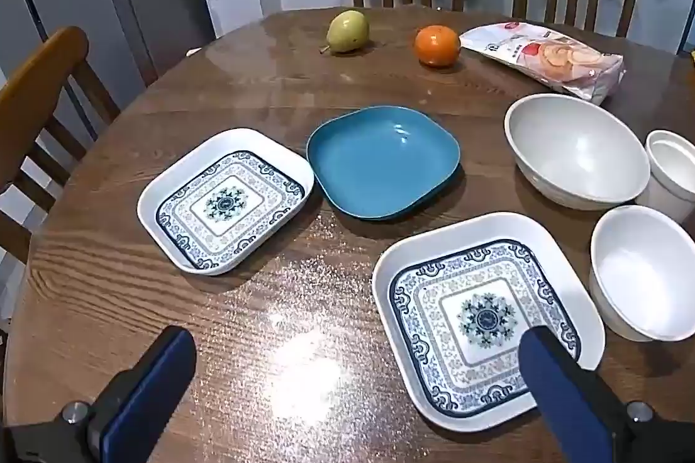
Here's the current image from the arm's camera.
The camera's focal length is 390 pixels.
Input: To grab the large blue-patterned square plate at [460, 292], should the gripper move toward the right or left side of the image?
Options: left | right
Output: right
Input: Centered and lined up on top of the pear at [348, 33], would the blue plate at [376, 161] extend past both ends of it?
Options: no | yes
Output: yes
